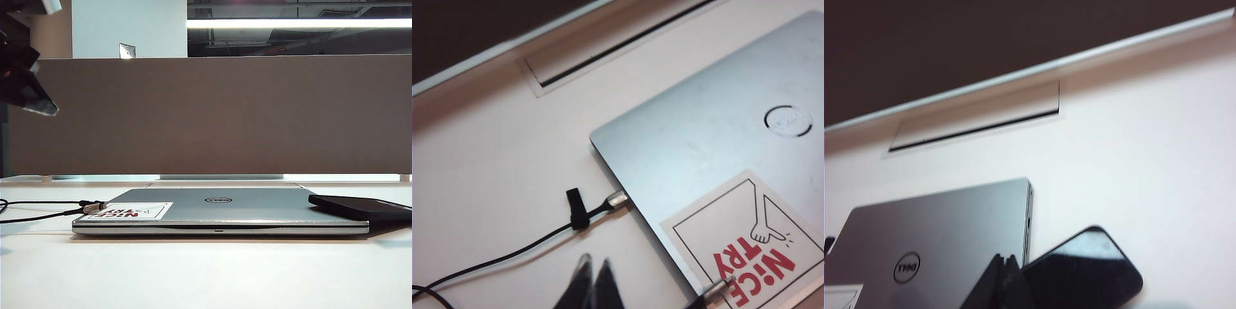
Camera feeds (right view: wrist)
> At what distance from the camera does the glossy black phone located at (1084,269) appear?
approx. 29.8 cm
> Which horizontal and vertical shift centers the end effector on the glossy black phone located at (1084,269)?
right 5.8 cm; down 17.5 cm
